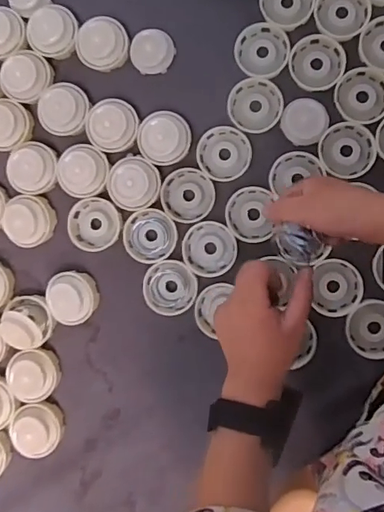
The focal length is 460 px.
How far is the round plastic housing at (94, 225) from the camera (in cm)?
54.9
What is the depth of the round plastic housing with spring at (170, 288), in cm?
53.6
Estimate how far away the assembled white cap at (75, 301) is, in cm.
54.8
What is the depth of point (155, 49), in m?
0.534
